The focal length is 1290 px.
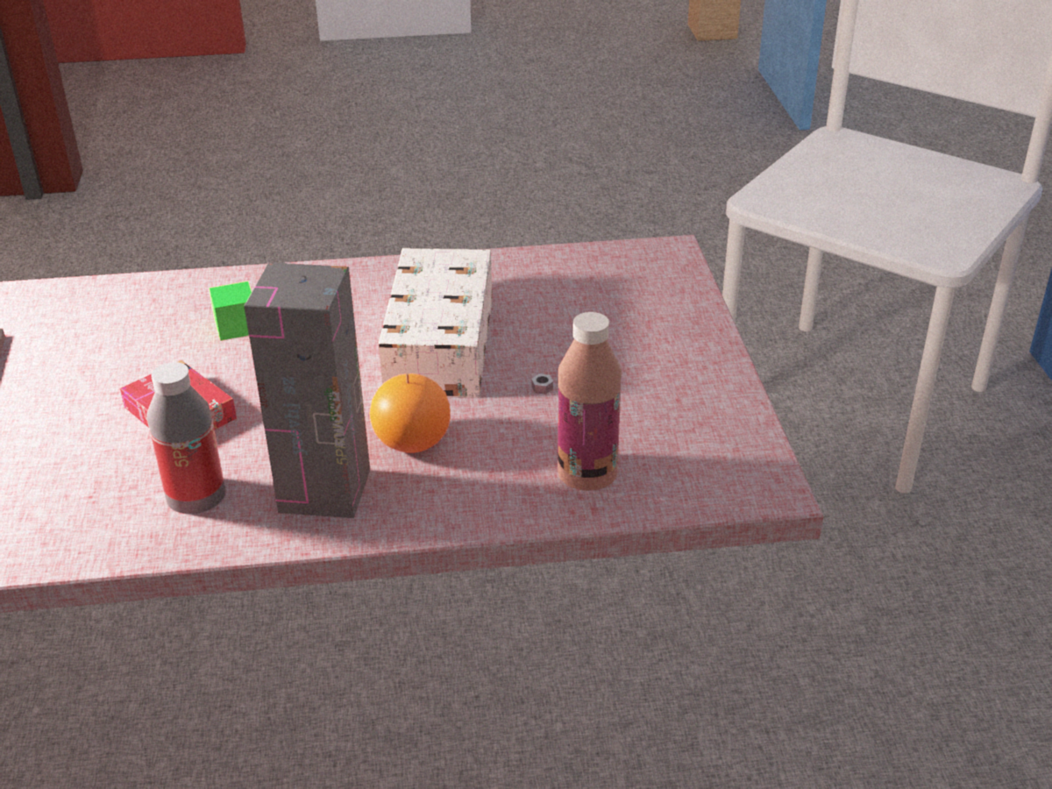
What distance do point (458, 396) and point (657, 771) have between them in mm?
818

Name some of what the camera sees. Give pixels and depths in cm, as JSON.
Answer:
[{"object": "bottle", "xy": [184, 442], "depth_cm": 109.1}]

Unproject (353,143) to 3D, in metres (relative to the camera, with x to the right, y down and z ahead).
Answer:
(-0.472, -0.688, 3.522)

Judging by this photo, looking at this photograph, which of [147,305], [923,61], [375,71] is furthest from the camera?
[375,71]

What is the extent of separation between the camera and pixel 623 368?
4.300ft

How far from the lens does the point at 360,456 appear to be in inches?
44.91

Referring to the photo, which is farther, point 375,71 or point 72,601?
point 375,71

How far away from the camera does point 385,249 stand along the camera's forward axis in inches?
120.08

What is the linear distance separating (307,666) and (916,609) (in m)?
0.98

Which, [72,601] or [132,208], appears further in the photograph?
[132,208]

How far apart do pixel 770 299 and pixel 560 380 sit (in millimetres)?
1830

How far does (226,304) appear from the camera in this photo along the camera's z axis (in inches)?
52.72

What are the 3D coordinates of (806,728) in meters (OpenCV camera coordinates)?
(0.414, 0.492, 1.894)

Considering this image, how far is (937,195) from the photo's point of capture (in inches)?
89.03

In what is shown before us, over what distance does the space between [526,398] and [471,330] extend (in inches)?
3.43

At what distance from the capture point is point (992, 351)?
8.234 ft

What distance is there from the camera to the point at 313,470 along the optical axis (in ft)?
3.61

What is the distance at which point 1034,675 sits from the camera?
6.470 ft
